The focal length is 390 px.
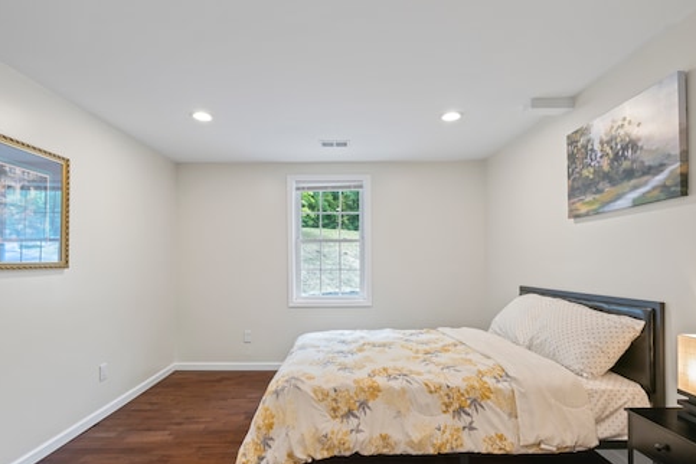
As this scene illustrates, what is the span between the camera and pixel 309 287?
4.65m

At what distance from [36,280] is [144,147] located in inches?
71.8

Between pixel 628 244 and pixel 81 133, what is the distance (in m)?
3.80

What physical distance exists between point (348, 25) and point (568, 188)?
77.2 inches

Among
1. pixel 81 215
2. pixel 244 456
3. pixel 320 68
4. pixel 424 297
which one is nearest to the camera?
pixel 244 456

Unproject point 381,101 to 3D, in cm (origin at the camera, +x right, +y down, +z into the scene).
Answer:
(24, -93, 290)

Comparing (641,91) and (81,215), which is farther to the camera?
(81,215)

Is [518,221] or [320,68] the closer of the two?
[320,68]

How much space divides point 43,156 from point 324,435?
2.50 m

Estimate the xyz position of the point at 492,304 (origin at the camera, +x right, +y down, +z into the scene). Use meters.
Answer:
(1.60, 0.82, 4.31)

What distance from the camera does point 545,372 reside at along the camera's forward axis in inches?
83.8

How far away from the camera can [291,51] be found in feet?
7.23

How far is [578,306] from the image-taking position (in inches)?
99.8

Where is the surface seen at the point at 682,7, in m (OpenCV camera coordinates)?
(1.55, -1.03, 1.92)

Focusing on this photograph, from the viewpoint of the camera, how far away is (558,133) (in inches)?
121

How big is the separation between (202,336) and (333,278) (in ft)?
5.46

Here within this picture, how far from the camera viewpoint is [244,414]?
3171 mm

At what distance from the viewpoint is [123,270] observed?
3.43 m

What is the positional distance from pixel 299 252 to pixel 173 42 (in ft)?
9.33

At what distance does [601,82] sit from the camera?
102 inches

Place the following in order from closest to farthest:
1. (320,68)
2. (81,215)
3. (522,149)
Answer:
1. (320,68)
2. (81,215)
3. (522,149)

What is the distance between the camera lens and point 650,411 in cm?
178
